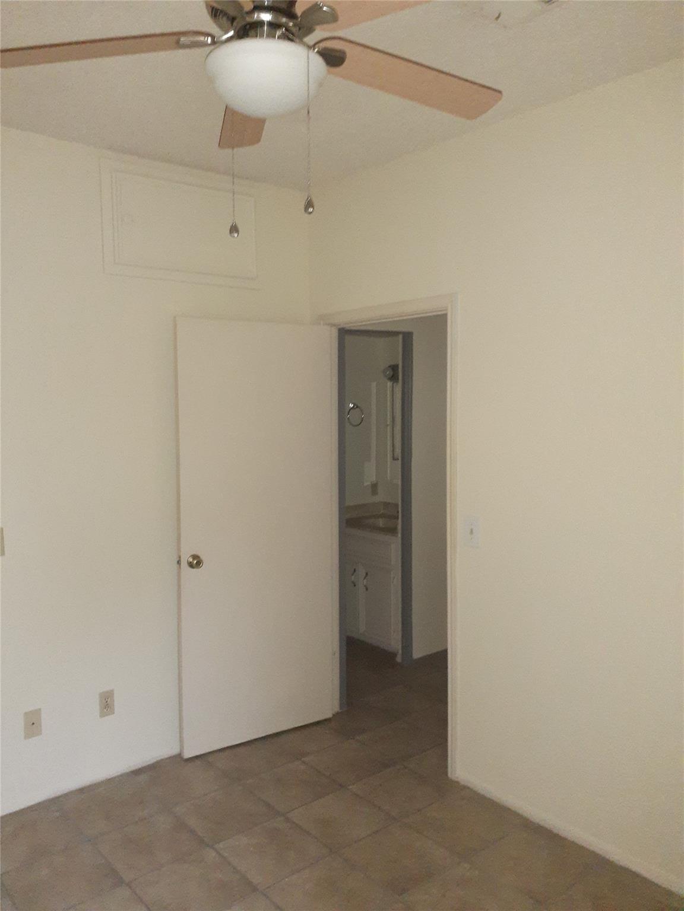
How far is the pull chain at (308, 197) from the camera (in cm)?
146.6
